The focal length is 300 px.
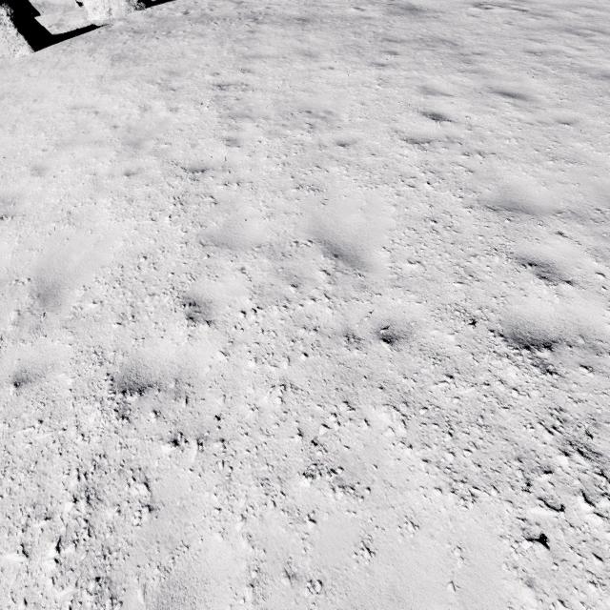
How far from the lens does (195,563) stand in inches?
91.4

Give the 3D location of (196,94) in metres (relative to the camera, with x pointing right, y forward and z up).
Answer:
(-2.83, 7.99, 5.50)

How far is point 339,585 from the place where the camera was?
2154 millimetres

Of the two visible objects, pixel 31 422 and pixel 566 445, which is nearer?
pixel 566 445

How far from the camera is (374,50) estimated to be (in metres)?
8.87

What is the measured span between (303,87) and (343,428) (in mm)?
8174

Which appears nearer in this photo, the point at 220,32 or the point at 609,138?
the point at 609,138

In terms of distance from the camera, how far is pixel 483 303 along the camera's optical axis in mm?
3389

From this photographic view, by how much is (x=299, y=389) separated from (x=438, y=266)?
2.28 m

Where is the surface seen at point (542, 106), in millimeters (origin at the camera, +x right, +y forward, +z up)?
(4782, 6133, 3996)

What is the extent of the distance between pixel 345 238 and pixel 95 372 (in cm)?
345

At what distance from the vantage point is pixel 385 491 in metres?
2.45

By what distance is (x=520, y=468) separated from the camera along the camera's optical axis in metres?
2.44

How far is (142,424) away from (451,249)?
406 cm

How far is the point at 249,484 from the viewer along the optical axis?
2.59 m

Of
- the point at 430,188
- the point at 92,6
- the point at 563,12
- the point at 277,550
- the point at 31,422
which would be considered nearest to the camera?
the point at 277,550

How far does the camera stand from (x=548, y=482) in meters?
2.37

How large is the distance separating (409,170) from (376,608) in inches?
211

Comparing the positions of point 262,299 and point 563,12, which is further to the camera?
point 563,12

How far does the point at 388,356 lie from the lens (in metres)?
3.13

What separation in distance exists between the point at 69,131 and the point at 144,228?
524 centimetres

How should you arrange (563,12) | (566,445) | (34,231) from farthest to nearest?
(563,12)
(34,231)
(566,445)

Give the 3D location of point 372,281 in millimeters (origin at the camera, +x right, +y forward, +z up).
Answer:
(822, 3732, 286)
